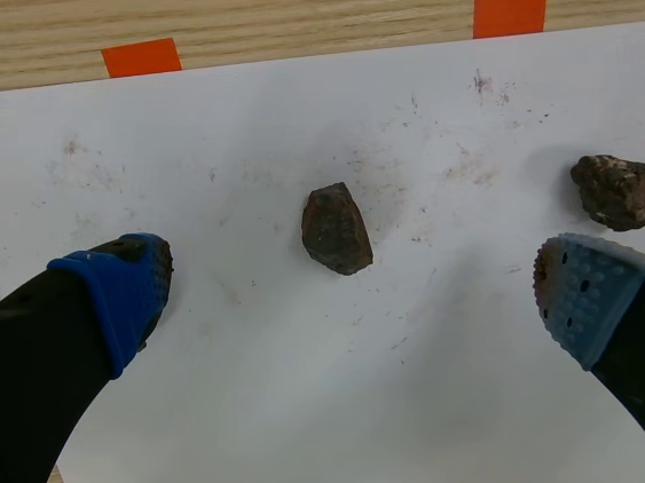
(1) which of the dark rock at <335, 228> and the white paper sheet at <290, 432> does the camera see from farther away
Solution: the white paper sheet
(2) How far are the spot at <512, 480> and the white paper sheet at <290, 432> from each other? (Unit: centimetres) A rough figure will do.
Solution: 10 centimeters
(3) Depth of the spot at <512, 480> from the viewer? (Unit: centimetres) A rough figure will do.
Solution: 20 centimeters
(4) Say whether the spot at <256, 482> sits closer to the lens than the spot at <205, 103> does. (Y/N)
Solution: N
(5) Tell me the distance from the viewpoint to the spot at <34, 390>. (Unit: centimetres) A rough figure will do.
Solution: 7 centimeters
(6) The spot at <274, 426> — depth? (Unit: centimetres) A rough figure will do.
Solution: 17 centimeters
